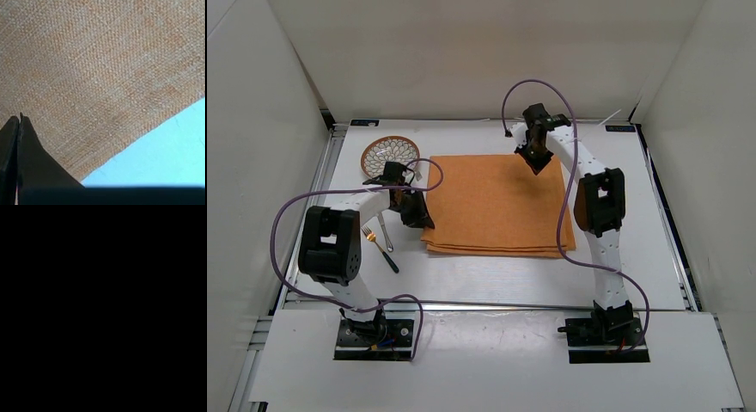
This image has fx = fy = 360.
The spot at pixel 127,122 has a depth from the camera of 0.228 meters.
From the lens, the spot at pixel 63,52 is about 0.195 meters away.
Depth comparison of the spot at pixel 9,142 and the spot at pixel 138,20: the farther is the spot at pixel 138,20.
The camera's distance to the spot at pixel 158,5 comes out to 0.189 meters.
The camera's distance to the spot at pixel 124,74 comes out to 0.210 meters.
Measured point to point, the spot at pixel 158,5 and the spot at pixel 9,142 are 0.116 meters apart.
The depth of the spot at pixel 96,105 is 0.218 meters.
